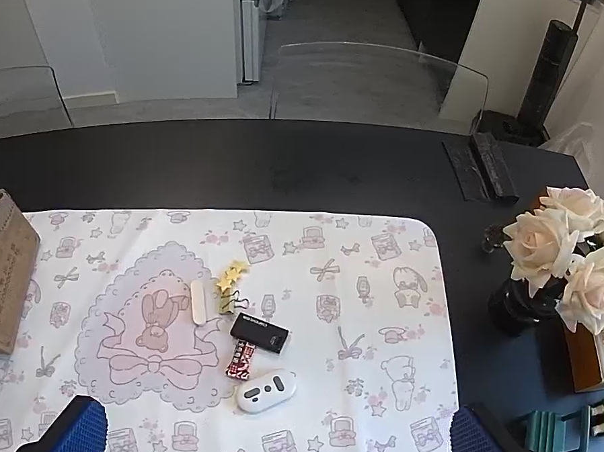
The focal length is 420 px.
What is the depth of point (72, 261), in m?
0.571
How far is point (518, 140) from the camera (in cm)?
154.4
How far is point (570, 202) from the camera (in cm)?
37.5
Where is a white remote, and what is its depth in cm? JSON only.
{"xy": [274, 387], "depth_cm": 48.6}
